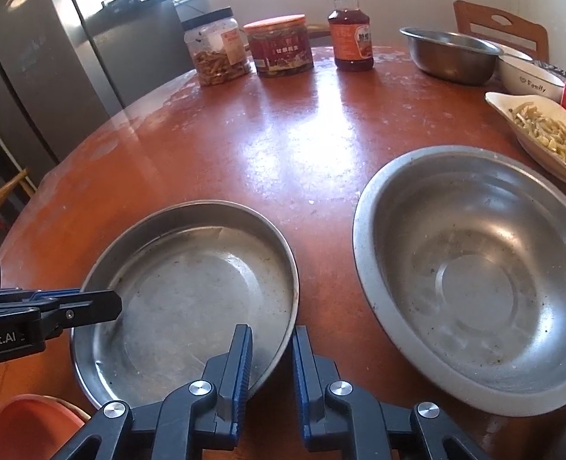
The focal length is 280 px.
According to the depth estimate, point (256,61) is 41 centimetres from the camera.
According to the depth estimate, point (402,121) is 25 centimetres from the camera.
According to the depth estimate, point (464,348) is 11 centimetres from the camera.
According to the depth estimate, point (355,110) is 28 centimetres from the camera.
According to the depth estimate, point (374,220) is 12 centimetres from the camera.
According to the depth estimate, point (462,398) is 6 centimetres from the camera.
